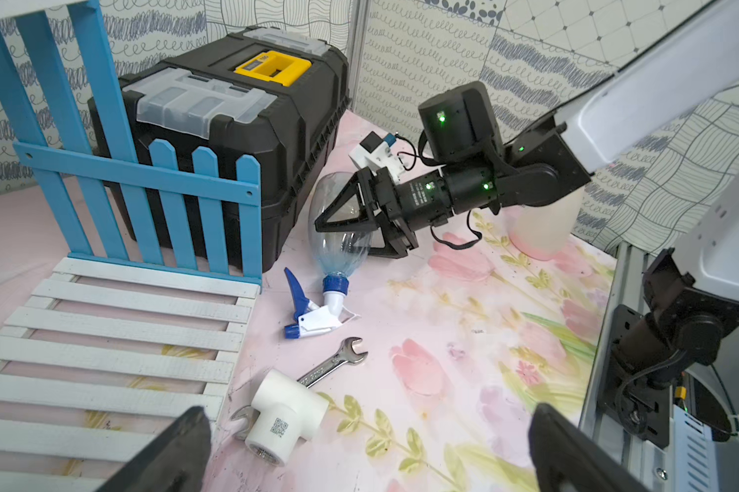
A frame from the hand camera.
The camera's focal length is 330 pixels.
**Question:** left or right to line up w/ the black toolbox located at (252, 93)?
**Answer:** To center on the black toolbox located at (252, 93), the arm must translate left.

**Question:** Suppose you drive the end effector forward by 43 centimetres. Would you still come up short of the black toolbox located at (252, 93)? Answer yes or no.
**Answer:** no

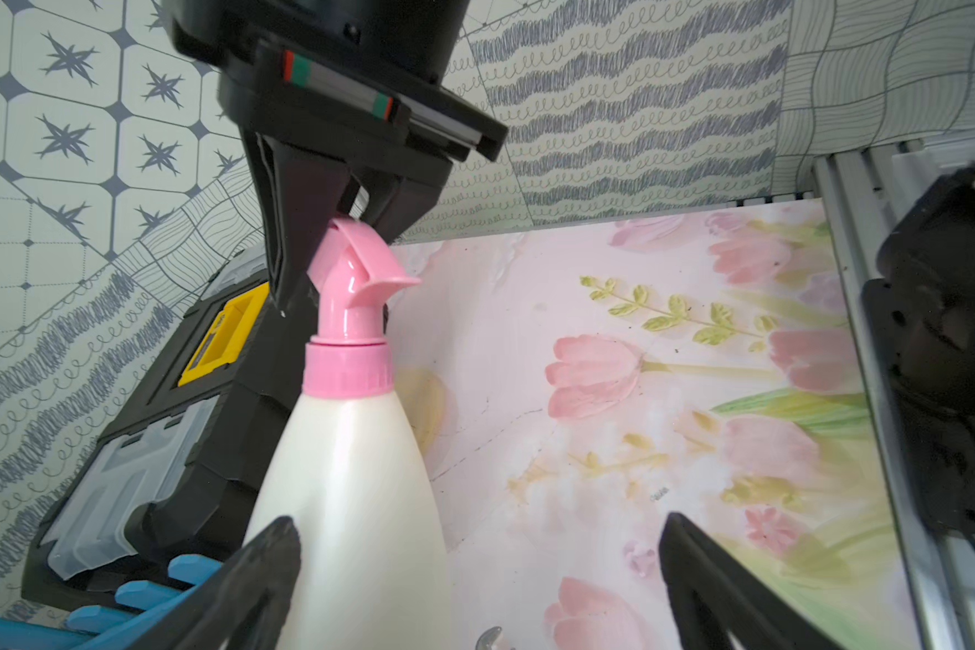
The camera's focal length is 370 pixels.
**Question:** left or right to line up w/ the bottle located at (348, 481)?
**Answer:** To center on the bottle located at (348, 481), the arm must translate left.

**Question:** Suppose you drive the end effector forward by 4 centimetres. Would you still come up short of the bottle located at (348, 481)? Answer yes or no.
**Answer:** no

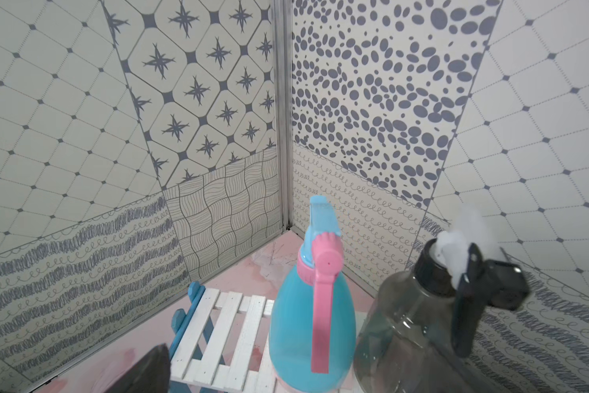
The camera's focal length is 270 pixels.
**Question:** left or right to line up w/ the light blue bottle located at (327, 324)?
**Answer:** To center on the light blue bottle located at (327, 324), the arm must translate right.

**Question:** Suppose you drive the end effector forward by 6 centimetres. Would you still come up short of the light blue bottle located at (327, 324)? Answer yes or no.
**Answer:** no

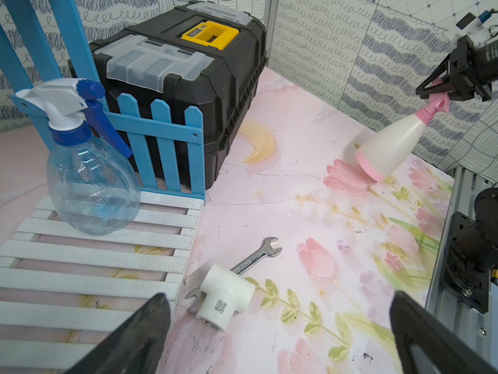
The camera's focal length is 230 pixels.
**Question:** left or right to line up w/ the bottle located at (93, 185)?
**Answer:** To center on the bottle located at (93, 185), the arm must translate left.

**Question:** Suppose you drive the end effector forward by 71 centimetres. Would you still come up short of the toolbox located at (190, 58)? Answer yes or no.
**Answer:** no

